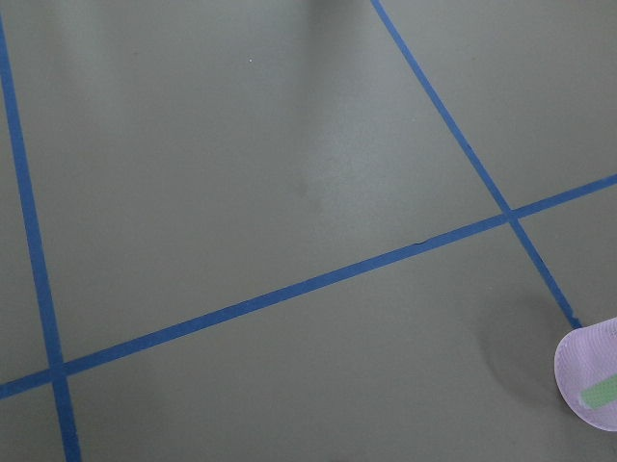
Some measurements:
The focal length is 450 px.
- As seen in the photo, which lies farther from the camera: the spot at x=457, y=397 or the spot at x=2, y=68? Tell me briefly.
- The spot at x=2, y=68 is farther.
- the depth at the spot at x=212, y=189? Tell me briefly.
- Its depth is about 39.8 cm.
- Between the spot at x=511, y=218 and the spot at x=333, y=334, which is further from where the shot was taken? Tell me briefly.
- That would be the spot at x=511, y=218.
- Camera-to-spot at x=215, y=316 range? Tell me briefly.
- Approximately 35.3 cm.
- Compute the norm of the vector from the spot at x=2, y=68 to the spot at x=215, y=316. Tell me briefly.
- Looks like 31.9 cm.
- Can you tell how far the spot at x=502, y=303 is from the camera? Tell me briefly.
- The spot at x=502, y=303 sits about 38.7 cm away.
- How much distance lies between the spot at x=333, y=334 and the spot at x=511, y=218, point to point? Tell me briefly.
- The distance is about 20.8 cm.
